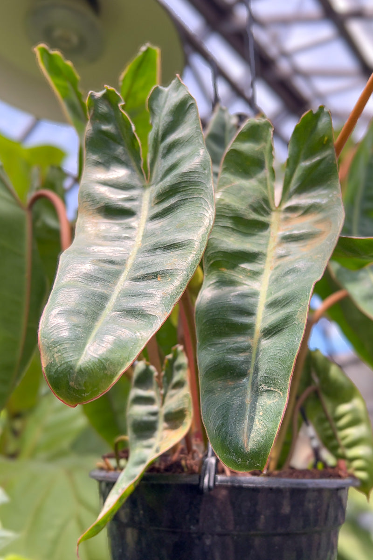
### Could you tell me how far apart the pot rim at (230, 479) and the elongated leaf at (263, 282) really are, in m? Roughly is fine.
0.13 m

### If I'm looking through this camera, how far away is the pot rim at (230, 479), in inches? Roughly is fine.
18 in

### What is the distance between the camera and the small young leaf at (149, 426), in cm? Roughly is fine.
49 cm

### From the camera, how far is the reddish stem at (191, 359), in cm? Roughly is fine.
56 cm

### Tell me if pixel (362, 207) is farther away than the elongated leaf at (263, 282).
yep

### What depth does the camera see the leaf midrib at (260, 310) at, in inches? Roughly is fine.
17 in

